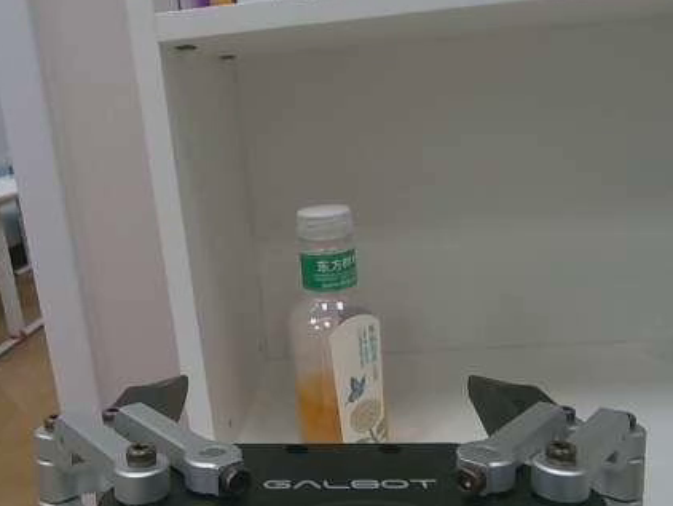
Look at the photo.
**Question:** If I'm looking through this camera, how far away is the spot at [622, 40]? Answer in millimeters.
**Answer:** 607 mm

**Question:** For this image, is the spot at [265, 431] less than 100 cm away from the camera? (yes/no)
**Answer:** Yes

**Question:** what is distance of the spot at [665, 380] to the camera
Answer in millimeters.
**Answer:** 592 mm

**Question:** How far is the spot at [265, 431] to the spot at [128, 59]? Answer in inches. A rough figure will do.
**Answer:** 16 in

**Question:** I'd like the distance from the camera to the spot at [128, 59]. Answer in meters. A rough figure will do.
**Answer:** 0.64 m

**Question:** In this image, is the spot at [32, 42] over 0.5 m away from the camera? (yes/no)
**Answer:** Yes

